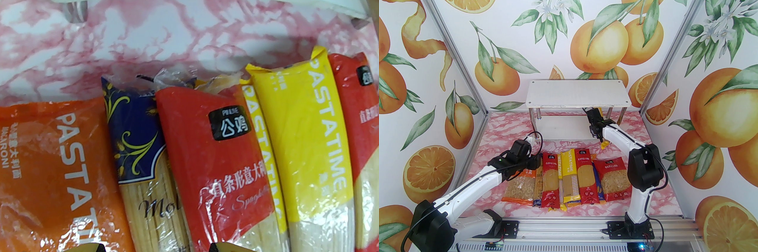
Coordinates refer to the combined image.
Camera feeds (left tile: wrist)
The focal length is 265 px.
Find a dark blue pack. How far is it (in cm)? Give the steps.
Position in the image: (132, 142)
Endpoints: (125, 207), (177, 195)
Size in the image = √((177 - 125)² + (207 - 195)²) = 53 px
Real size ≈ 3.6 cm
Distance from the camera = focal length · real size / size in the image = 265 · 3.6 / 53 = 18.0 cm
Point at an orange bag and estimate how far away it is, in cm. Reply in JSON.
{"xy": [20, 177], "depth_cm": 15.2}
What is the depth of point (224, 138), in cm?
16.9
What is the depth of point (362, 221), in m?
0.192
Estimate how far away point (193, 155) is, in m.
0.162
